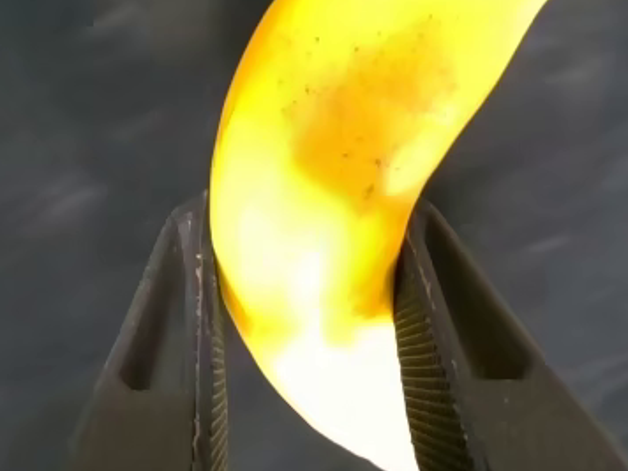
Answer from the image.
From the look of it, the spot at x=526, y=217 is twenty-four centimetres from the camera.
Measured from the camera, the farther of the spot at x=478, y=348 and the spot at x=440, y=193 is the spot at x=440, y=193.
The spot at x=523, y=96 lies at roughly twenty-one centimetres from the camera.
The direct distance between the spot at x=523, y=96 and the spot at x=440, y=193 works out to four centimetres.
The depth of the spot at x=540, y=201 is twenty-four centimetres.
Between the spot at x=627, y=212 and the spot at x=478, y=348, the distance is twenty-one centimetres.
The spot at x=627, y=212 has a depth from the camera of twenty-seven centimetres.
The straight-line distance between the spot at x=362, y=134 and the spot at x=540, y=201 is seventeen centimetres.
